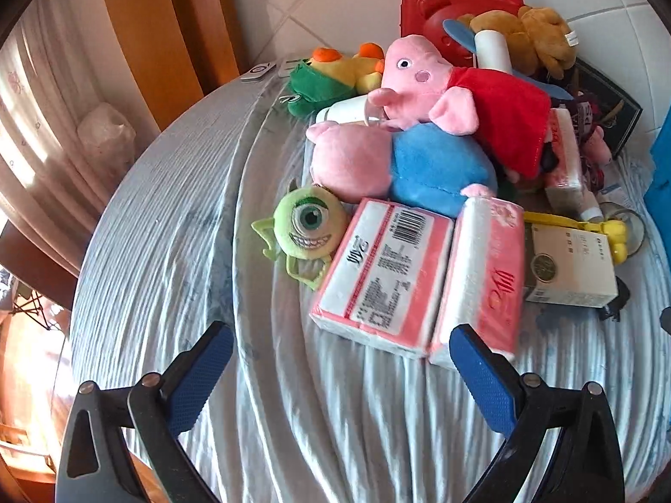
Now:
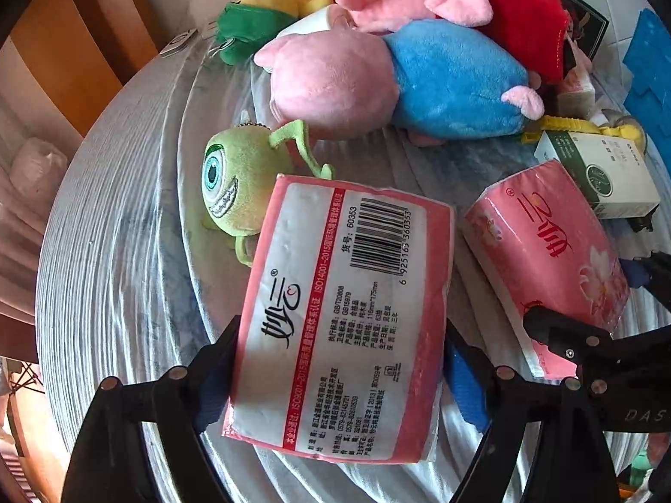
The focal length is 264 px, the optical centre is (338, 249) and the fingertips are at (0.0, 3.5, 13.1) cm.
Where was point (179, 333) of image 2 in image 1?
[211, 300]
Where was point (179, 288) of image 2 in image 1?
[220, 272]
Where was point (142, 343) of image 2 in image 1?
[180, 301]
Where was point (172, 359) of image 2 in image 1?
[200, 317]
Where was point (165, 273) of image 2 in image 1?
[214, 260]
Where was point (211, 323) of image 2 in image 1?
[238, 298]
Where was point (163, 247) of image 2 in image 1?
[216, 243]
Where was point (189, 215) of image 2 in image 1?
[240, 228]
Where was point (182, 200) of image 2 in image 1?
[238, 216]
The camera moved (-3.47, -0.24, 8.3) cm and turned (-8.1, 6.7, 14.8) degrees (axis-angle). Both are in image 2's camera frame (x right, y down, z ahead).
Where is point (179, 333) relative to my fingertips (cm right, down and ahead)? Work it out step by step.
Same point in image 1: (211, 300)
Lens distortion: large, but it mostly cancels out here
With the camera's turn undone = (211, 300) rotated by (8.1, -6.7, -14.8) degrees = (188, 300)
Parallax in y = 300 - 333 = -33 px
Pixels from centre = 300 - 249 = 51 px
Depth = (focal length × move down - pixels from centre × move ahead) / parallax = (264 × (-0.24) - 51 × 8.3) / (-33) = (-63.36 - 423.3) / (-33) = -486.66 / (-33) = 14.7 cm
Right of the camera ≈ -10.7 cm
Down from the camera ≈ 5.6 cm
From the fingertips = (right, down, depth) - fingertips = (-10.7, 5.6, 14.7) - (0.0, 3.5, 13.1) = (-10.7, 2.1, 1.6) cm
Between the fingers? no
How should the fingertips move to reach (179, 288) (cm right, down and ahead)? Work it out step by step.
Same point in image 1: (220, 272)
Lens distortion: too large to triangulate
Estimated depth ≈ 16.0 cm
Right of the camera ≈ -11.3 cm
Down from the camera ≈ 2.7 cm
From the fingertips = (right, down, depth) - fingertips = (-11.3, 2.7, 16.0) - (0.0, 3.5, 13.1) = (-11.3, -0.8, 2.9) cm
Between the fingers? no
